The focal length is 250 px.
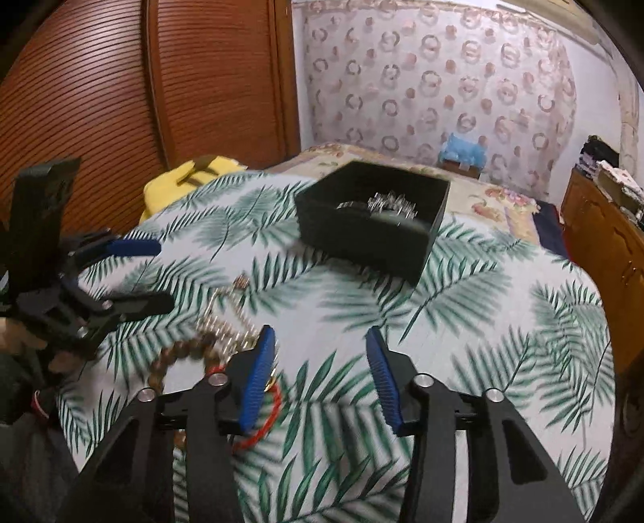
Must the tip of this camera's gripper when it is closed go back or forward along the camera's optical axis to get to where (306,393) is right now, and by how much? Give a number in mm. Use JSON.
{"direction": "forward", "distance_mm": 19}

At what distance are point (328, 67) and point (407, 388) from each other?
94.19 inches

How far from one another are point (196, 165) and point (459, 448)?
33.48 inches

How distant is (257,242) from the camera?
10.76 inches

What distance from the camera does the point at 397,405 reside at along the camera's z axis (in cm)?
6.8

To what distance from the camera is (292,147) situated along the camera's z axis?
1.38 meters

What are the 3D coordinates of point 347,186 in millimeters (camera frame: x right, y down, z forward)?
(33, -107, 299)

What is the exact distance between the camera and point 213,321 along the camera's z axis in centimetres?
19.2

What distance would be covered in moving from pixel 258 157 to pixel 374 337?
1296 millimetres

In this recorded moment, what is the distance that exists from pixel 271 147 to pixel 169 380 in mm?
1338

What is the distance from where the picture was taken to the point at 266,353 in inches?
4.00

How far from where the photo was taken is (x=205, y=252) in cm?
26.8

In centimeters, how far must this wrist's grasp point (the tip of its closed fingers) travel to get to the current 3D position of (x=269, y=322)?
7.6

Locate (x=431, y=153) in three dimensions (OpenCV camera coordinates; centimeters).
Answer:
(91.9, -97.8, 174.3)

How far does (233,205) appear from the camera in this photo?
13.72 inches

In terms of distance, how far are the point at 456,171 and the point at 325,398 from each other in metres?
1.88

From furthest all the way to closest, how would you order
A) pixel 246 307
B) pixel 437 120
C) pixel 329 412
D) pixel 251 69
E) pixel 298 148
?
pixel 298 148 → pixel 437 120 → pixel 251 69 → pixel 246 307 → pixel 329 412

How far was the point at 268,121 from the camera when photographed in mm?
1140

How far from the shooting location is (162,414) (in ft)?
0.19

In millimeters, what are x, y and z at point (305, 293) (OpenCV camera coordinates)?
(-13, 19, 213)

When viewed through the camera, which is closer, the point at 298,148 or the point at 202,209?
the point at 202,209

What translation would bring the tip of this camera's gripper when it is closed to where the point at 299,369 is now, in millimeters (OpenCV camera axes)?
(-16, 31, 32)

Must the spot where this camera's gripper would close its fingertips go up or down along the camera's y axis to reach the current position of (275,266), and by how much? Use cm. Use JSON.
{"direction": "up", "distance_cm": 4.2}

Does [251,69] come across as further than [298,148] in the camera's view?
No

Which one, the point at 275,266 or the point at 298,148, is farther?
the point at 298,148

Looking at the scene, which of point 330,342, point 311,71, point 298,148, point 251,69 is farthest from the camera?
point 298,148

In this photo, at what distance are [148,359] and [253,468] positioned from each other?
0.420 feet
